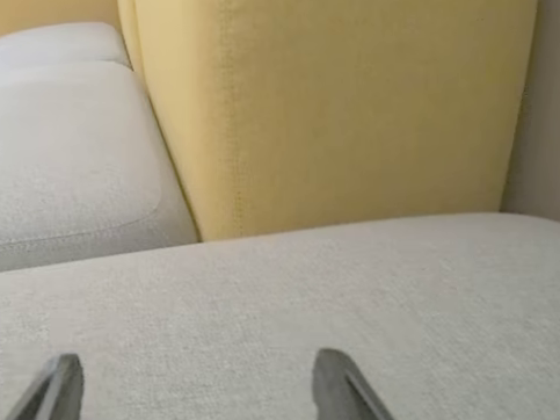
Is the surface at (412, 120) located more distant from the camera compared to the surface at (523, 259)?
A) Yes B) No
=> A)
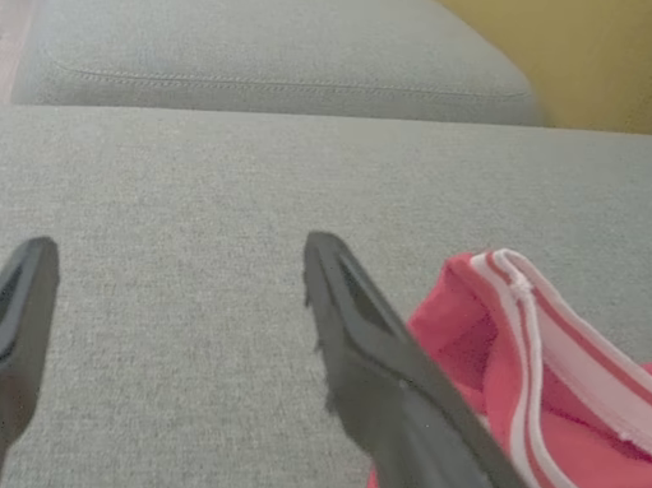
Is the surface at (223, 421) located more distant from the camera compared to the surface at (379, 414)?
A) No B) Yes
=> B)
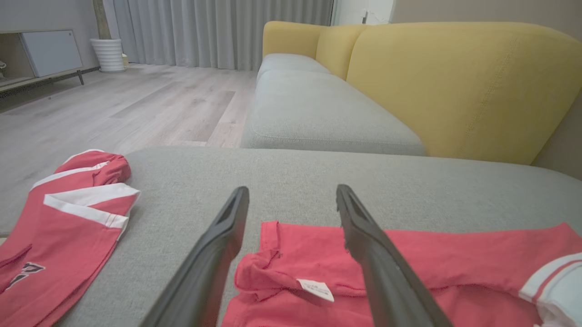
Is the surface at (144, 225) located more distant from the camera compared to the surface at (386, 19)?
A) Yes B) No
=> B)
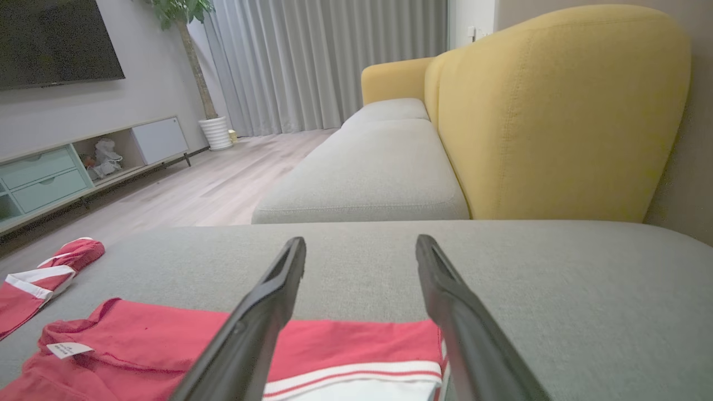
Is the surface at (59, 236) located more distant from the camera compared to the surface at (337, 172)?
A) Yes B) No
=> A)
